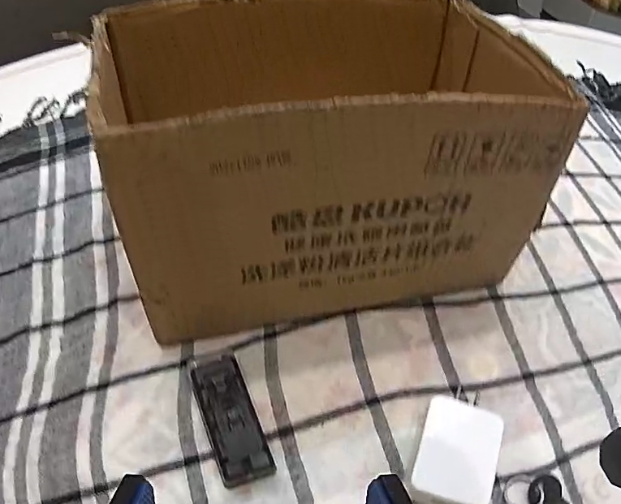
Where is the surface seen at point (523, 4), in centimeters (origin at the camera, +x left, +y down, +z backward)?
(-131.1, -157.9, -261.0)

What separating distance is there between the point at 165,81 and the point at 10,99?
303mm

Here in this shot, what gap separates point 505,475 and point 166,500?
18.6 centimetres

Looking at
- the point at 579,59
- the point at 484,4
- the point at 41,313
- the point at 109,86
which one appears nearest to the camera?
the point at 109,86

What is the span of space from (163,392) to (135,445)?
3.5 cm

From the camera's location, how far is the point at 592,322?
31.8 cm

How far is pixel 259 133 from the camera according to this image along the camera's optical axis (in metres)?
0.185

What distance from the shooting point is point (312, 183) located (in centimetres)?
21.1

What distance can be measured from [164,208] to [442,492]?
183mm

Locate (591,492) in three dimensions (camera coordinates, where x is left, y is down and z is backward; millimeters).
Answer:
(-172, 130, -238)

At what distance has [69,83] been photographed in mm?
486

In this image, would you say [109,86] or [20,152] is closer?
[109,86]

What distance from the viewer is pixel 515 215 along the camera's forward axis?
0.872ft

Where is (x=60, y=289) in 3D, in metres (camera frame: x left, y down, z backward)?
(0.165, 0.019, -0.303)

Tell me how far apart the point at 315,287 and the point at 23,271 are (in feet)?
0.680

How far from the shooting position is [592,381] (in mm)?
287

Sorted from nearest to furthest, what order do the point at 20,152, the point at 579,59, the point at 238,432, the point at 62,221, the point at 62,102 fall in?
1. the point at 238,432
2. the point at 62,221
3. the point at 20,152
4. the point at 62,102
5. the point at 579,59

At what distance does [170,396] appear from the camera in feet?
0.853

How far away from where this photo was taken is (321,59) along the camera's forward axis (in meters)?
0.323

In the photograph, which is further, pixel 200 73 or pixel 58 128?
pixel 58 128

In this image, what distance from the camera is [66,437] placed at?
0.781 ft

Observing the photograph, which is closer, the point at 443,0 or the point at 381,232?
the point at 381,232

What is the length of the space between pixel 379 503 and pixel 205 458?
16.4 centimetres
